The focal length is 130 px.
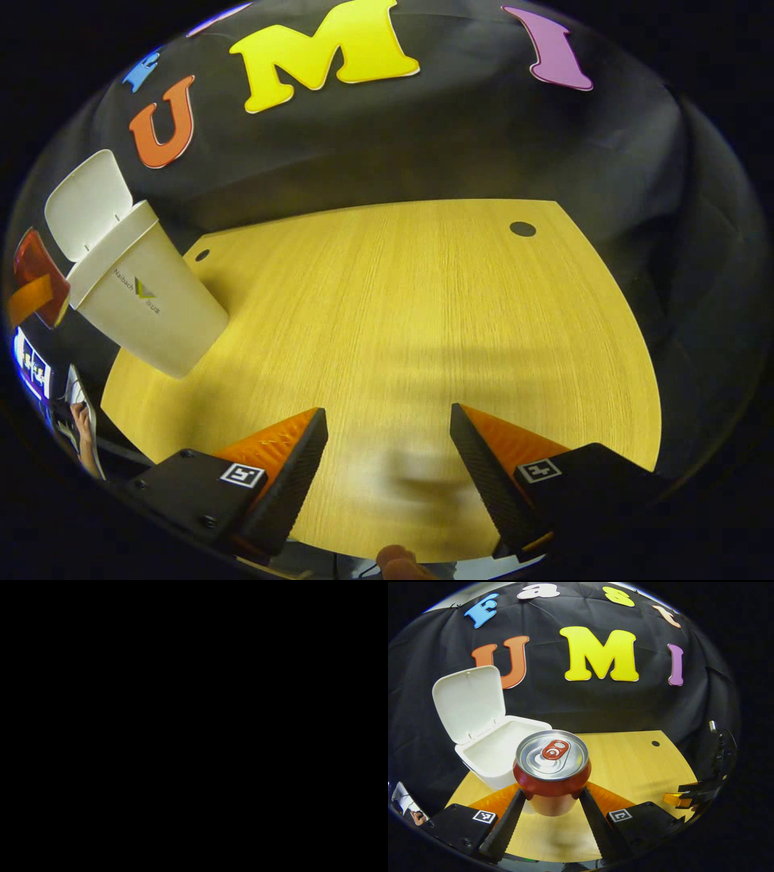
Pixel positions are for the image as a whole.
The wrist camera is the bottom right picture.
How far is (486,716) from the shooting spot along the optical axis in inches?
10.70

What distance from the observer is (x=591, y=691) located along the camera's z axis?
21.33 inches

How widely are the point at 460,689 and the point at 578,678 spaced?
0.434 metres

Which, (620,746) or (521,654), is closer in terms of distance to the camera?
(521,654)

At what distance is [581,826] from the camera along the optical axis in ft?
0.921

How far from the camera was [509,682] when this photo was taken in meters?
0.483

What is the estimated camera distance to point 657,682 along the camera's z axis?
1.792 ft

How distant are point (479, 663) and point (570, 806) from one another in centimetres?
71.8

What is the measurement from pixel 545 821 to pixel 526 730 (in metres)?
0.331

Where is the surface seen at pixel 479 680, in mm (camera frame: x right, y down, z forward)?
(-235, -134, 219)

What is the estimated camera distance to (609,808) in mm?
83

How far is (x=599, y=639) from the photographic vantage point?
42.7cm

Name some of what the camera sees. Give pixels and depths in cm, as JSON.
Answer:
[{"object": "red aluminium pop can", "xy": [552, 771], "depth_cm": 8.6}, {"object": "white plastic desktop garbage bin", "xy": [495, 751], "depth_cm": 30.4}, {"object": "light wooden desk", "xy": [635, 763], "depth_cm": 52.6}]

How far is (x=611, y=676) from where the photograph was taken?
1.675 feet

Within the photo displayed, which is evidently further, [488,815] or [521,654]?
[521,654]

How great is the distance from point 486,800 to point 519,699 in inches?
21.56

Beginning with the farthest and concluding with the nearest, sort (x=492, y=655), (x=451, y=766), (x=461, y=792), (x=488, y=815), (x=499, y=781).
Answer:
(x=451, y=766)
(x=492, y=655)
(x=461, y=792)
(x=499, y=781)
(x=488, y=815)

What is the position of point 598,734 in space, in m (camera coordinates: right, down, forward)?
(0.098, 0.048, 0.704)
